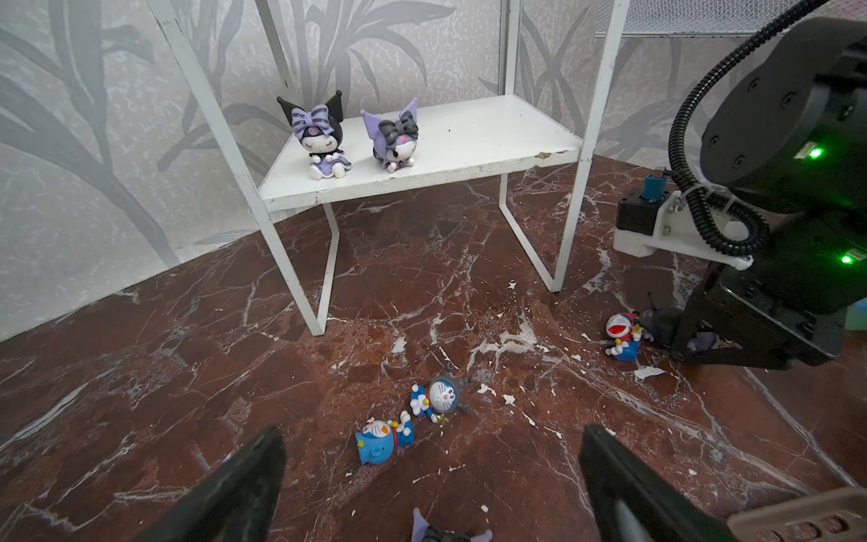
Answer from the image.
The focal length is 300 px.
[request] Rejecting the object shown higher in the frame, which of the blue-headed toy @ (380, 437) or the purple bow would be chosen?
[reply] the blue-headed toy
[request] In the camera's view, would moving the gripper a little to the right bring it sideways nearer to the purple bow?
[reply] no
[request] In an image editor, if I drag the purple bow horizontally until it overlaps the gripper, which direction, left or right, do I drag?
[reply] right
